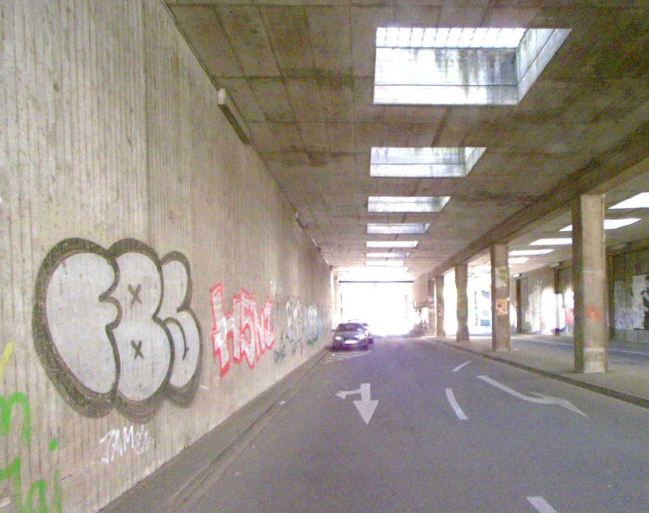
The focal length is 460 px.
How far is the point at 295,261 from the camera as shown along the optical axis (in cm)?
1489

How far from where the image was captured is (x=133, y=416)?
4206 mm

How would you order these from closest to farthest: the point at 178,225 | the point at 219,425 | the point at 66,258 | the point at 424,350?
the point at 66,258
the point at 178,225
the point at 219,425
the point at 424,350

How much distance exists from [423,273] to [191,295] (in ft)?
99.2

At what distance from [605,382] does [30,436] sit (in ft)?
32.6

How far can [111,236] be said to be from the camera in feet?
13.8

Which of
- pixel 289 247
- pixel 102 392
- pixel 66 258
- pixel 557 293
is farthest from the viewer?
pixel 557 293

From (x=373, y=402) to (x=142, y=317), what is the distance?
18.3ft

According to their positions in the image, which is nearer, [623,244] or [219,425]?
[219,425]

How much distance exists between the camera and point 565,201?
11.0m

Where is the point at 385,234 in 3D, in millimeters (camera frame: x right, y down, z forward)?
(2512, -822, 18760)

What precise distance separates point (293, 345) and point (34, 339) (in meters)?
10.6

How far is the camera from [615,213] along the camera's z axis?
14.8m

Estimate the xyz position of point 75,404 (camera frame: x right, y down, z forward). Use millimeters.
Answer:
(-1785, 1079, 3405)

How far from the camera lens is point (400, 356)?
18.0m

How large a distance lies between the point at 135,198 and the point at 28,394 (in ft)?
6.93

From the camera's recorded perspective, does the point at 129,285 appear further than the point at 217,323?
No

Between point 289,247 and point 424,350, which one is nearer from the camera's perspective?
point 289,247

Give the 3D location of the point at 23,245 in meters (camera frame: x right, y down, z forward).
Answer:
(-1.87, -0.04, 3.14)

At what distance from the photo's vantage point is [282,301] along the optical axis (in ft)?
39.8

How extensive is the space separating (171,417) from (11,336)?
241 centimetres

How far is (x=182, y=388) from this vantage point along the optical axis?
5323mm

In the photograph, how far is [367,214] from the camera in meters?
14.8
